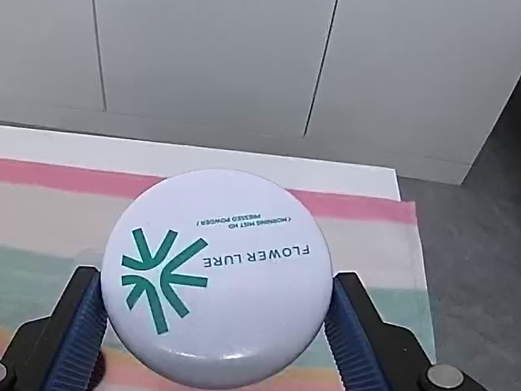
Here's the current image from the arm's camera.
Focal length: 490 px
How wide is the round white lid at pixel x=215, y=276 from the gripper's point of view in cm? Digits only. -> 5
